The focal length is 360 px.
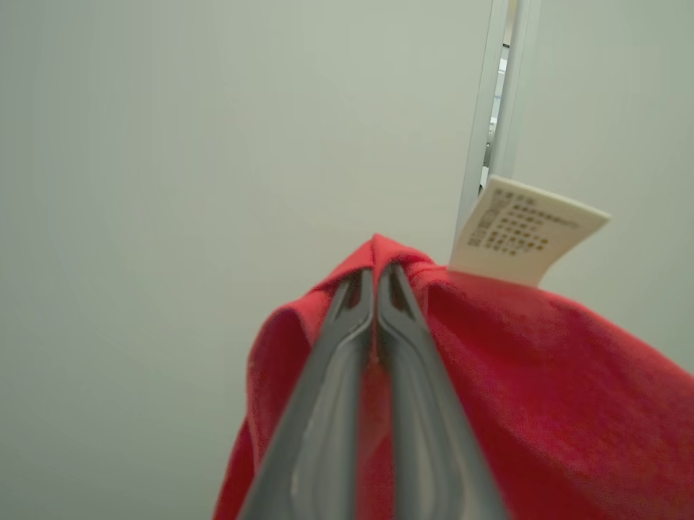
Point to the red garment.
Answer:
[551, 375]

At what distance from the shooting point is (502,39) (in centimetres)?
57.6

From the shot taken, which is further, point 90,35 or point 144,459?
point 144,459

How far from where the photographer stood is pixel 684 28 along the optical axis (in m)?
0.60

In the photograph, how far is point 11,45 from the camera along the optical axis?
0.47 metres

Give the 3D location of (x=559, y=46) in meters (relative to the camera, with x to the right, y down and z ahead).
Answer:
(0.373, -0.377, 0.582)

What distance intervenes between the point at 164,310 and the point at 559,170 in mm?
690

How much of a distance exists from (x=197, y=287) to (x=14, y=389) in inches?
11.63

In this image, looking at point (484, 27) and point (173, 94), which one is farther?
point (484, 27)

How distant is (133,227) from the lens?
1.701 feet

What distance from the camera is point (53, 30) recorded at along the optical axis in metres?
0.48

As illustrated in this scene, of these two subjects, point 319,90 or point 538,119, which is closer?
point 319,90

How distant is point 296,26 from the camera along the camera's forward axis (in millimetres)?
530

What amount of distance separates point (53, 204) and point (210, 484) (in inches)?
18.81

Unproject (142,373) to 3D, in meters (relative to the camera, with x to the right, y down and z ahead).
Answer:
(-0.304, 0.168, 0.533)

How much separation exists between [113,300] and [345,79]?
48.4cm

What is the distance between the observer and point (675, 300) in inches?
25.07

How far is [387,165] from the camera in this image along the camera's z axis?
22.34 inches
